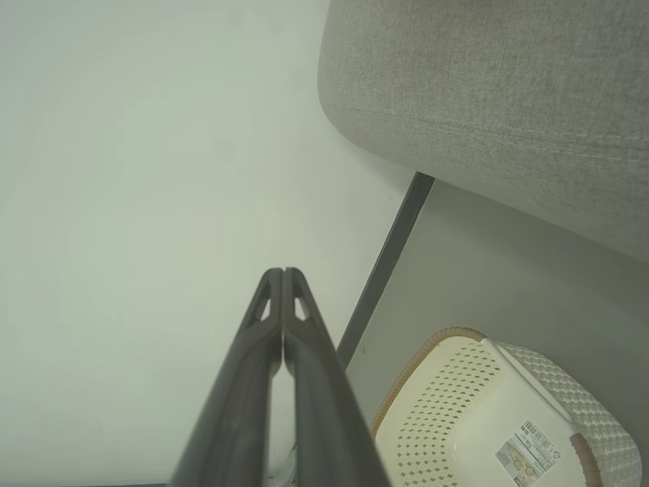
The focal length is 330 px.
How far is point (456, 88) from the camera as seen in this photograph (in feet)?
0.703

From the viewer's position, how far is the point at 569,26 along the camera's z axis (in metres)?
0.150

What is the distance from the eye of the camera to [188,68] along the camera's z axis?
479 millimetres

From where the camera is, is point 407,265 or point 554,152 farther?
point 407,265

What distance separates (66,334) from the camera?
584mm

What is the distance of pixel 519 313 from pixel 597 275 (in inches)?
4.37

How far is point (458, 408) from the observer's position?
1.716ft

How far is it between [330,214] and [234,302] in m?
0.268

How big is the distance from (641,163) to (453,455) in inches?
22.00

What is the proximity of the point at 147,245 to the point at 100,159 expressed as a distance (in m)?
0.158

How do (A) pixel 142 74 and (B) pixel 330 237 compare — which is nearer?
(A) pixel 142 74

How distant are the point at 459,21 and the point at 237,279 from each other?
21.79 inches

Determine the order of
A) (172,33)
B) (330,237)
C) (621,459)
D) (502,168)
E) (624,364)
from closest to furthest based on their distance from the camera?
1. (502,168)
2. (621,459)
3. (624,364)
4. (172,33)
5. (330,237)

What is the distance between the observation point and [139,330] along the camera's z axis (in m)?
0.635

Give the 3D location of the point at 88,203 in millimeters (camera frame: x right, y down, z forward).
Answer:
(-379, -65, 508)

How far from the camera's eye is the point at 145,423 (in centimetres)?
74.5

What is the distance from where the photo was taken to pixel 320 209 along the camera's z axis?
64.8 centimetres

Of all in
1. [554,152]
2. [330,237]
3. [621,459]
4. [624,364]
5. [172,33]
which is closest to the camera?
[554,152]

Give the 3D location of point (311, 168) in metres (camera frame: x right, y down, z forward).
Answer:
(-0.023, -0.135, 0.607)

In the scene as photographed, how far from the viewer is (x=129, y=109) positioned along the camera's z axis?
1.557 ft

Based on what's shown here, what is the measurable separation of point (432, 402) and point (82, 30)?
717 mm

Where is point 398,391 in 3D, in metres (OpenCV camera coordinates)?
(0.109, 0.218, 0.481)

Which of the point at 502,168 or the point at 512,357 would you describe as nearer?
the point at 502,168
